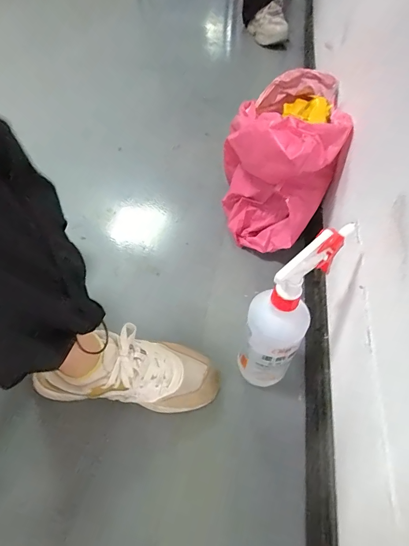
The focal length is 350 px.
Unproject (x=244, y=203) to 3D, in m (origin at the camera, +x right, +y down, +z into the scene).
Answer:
(0.076, -0.132, 0.671)

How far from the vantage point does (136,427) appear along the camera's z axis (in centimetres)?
48.4

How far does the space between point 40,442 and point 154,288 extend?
29.2 centimetres

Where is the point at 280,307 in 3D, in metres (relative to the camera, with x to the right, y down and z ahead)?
(0.084, 0.038, 0.387)

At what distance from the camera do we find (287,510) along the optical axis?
42.7 cm

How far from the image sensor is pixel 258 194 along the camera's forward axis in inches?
24.78

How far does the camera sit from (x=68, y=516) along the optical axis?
1.409ft

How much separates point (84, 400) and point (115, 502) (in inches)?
5.24

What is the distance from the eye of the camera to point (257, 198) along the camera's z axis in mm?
641

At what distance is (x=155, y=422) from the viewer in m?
0.488

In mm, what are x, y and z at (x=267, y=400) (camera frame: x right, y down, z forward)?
(91, 184, 510)

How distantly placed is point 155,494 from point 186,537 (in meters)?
0.060

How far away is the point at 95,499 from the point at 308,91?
2.677 ft

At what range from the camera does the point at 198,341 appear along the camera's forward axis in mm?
593

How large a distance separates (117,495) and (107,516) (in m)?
0.024

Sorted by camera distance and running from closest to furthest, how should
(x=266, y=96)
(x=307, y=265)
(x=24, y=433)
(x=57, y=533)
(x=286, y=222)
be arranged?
(x=307, y=265) → (x=57, y=533) → (x=24, y=433) → (x=286, y=222) → (x=266, y=96)

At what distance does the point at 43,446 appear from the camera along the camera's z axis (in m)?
0.463

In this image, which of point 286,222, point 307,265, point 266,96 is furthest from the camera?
point 266,96

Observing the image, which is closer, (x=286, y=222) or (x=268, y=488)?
(x=268, y=488)

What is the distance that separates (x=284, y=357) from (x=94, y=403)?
0.888 feet

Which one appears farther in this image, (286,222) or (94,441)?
(286,222)

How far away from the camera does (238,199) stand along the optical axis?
67.6 cm

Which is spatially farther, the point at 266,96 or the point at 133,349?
the point at 266,96
